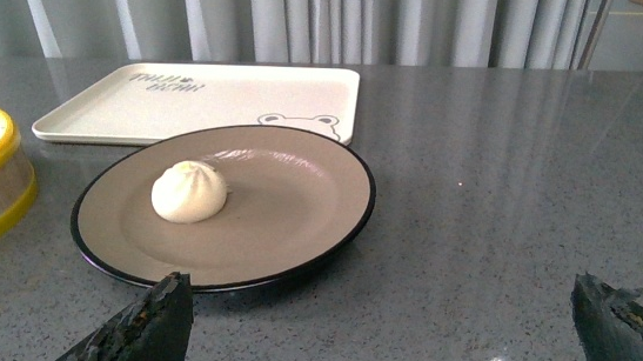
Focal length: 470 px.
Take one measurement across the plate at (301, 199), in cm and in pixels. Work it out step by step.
Real span ≈ 21.4 cm
Opposite edges: (72, 228), (374, 190)
Apparent span = √((374 - 72)² + (228 - 190)²) = 304 px
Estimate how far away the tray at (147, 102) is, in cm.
60.7
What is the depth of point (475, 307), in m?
0.316
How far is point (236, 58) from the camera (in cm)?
81.8
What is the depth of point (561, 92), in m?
0.670
